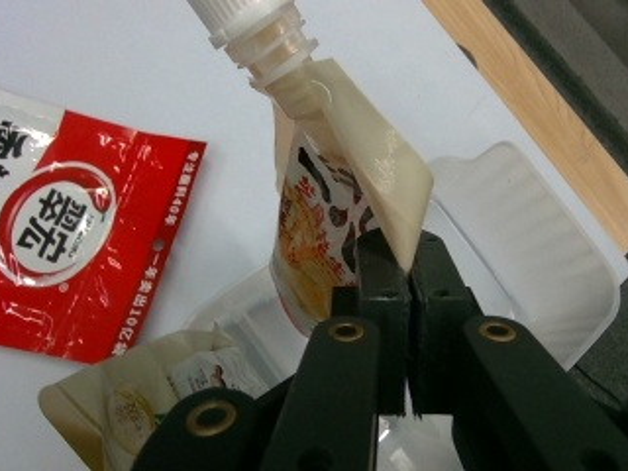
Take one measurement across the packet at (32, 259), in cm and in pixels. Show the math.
Actual span ≈ 15.8 cm
Edge pixels: (8, 346), (73, 112)
Span in pixels = √((73 - 8)² + (346 - 112)²) = 243 px
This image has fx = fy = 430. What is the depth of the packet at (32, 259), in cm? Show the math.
Distance = focal length · actual span / span in pixels = 430 · 15.8 / 243 = 28.0 cm
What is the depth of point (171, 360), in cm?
15.9
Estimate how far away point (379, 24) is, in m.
0.39
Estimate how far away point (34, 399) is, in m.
0.24
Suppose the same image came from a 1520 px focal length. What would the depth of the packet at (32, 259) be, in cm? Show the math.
Distance = focal length · actual span / span in pixels = 1520 · 15.8 / 243 = 98.8 cm
